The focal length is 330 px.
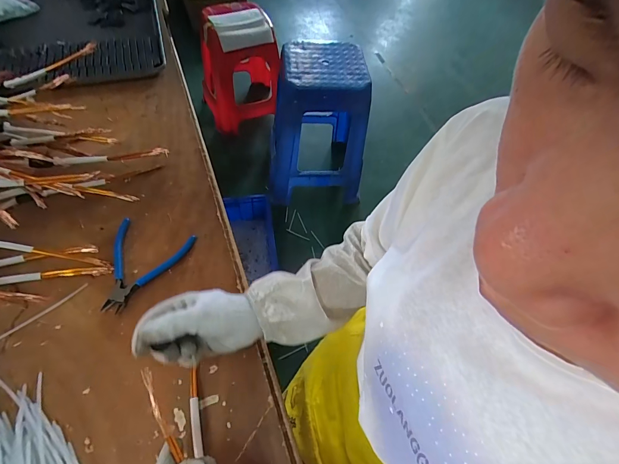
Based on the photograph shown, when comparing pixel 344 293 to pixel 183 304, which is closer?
pixel 183 304

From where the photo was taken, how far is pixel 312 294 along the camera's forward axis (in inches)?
15.68

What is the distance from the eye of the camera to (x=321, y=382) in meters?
0.52

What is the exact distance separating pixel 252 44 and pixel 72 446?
1.47 metres

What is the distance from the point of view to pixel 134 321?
1.459ft

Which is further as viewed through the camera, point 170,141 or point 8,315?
point 170,141

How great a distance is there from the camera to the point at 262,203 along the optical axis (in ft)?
4.56

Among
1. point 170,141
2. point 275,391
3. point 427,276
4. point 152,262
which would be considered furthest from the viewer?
point 170,141

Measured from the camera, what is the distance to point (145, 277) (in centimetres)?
47.1

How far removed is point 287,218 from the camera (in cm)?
143.7

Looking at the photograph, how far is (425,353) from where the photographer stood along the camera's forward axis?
253mm

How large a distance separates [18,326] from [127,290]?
0.448 feet

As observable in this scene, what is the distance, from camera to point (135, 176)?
1.880 ft

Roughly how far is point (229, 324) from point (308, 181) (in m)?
1.05

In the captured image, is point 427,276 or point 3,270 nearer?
point 427,276

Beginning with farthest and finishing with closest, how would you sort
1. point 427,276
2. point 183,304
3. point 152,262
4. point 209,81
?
point 209,81 > point 152,262 > point 183,304 > point 427,276

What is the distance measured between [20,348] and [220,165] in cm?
125.3

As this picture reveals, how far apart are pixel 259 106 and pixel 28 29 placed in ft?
3.10

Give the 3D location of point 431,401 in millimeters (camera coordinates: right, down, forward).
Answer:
(90, 124, 244)

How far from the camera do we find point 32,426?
371 millimetres

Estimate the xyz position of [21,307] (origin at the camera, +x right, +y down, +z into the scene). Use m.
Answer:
(-0.378, 0.100, 0.439)

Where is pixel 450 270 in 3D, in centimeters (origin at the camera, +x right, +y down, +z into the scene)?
(10.7, 3.0, 25.3)

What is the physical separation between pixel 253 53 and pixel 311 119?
14.82 inches
